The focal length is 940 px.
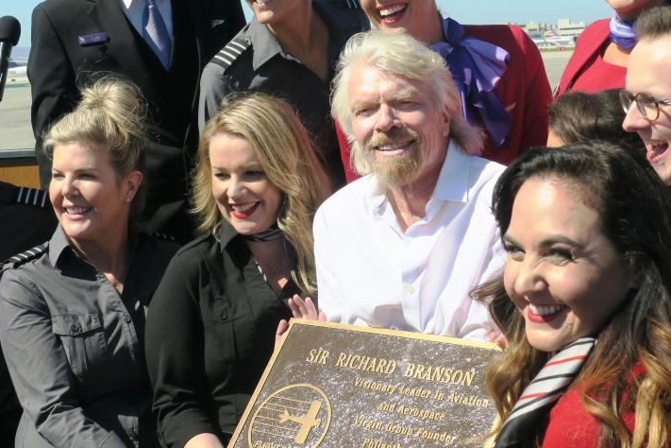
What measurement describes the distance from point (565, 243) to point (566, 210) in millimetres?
74

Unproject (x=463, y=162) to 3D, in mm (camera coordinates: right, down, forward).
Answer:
(436, -211, 3216)

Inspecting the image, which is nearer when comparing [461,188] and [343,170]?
[461,188]

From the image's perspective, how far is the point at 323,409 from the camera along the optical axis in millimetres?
2816

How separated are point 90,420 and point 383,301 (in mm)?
1238

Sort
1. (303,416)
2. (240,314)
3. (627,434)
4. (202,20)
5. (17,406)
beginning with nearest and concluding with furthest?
(627,434) → (303,416) → (240,314) → (17,406) → (202,20)

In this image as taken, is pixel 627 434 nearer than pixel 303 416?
Yes

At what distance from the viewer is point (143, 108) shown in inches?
167

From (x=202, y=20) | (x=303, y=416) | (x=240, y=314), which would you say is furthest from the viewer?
(x=202, y=20)

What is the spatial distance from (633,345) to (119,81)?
115 inches

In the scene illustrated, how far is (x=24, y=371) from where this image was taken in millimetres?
3578

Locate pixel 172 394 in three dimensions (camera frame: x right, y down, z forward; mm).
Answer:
(-591, 616, 3411)

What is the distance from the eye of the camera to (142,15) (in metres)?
4.72

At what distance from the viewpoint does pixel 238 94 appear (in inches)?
157

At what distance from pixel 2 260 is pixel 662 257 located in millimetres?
2974

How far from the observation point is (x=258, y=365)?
341 cm

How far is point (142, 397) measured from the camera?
12.1 feet

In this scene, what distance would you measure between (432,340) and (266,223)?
3.29 feet

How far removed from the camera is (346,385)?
2.83m

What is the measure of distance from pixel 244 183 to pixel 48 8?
1769 mm

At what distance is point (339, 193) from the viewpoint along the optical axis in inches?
134

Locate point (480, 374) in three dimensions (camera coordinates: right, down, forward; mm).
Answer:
(404, 418, 2657)
